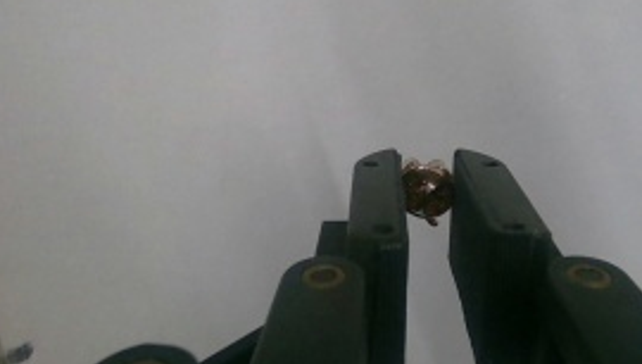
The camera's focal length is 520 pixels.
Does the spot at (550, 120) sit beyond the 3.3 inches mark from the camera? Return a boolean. true
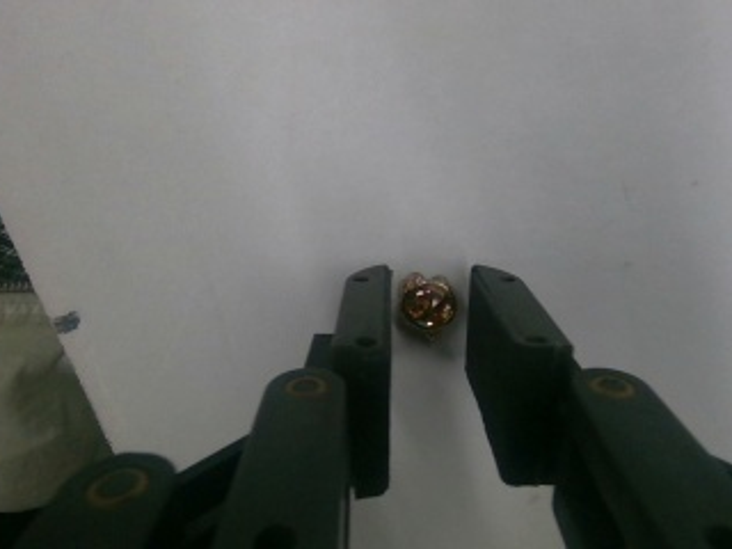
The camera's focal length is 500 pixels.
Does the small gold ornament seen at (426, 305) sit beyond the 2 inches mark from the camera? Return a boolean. true
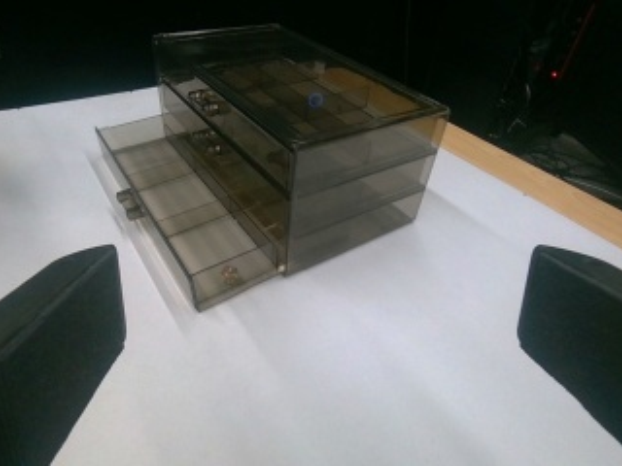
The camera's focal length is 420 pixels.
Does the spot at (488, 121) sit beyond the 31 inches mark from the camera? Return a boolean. true
